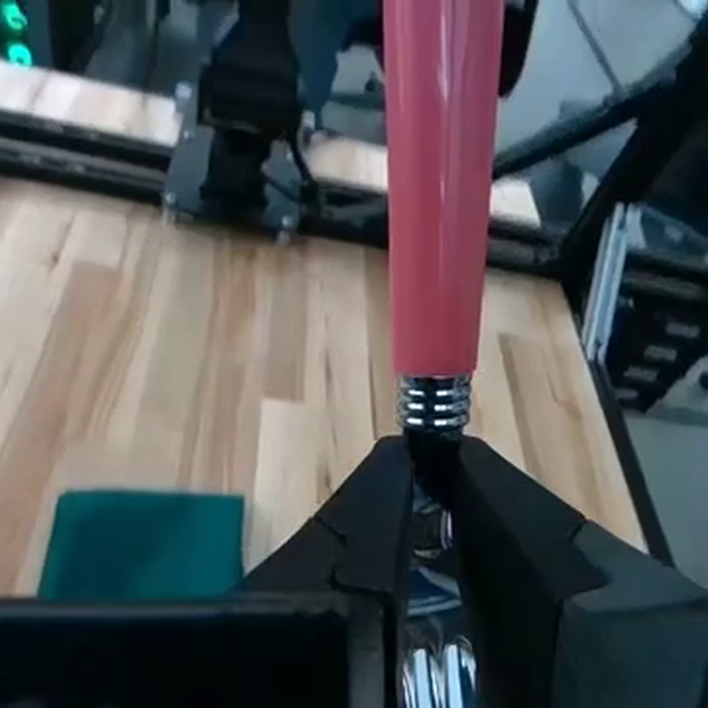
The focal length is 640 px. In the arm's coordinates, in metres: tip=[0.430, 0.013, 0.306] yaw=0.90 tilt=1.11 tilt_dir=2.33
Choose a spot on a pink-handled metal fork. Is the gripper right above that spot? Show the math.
Pink-handled metal fork: at (441, 176)
Where the gripper would land: (441, 470)
Offset right in the picture ≈ -0.016 m
Offset up in the picture ≈ 0.014 m
Picture right, in the arm's axes = (cos(yaw), sin(yaw)) = (cos(0.90), sin(0.90)) = (0.622, 0.783)
Picture up, in the arm's axes = (-sin(yaw), cos(yaw)) = (-0.783, 0.622)
Move = offset right · picture right + offset up · picture up = -0.016 · (0.622, 0.783) + 0.014 · (-0.783, 0.622) = (-0.021, -0.004) m
Target = tip + move = (0.430, 0.013) + (-0.021, -0.004) = (0.409, 0.009) m
Distance to move = √((-0.021)² + (-0.004)²) = 0.021 m
Lined up (within 0.02 m)? 0.021 ≥ 0.02, so no
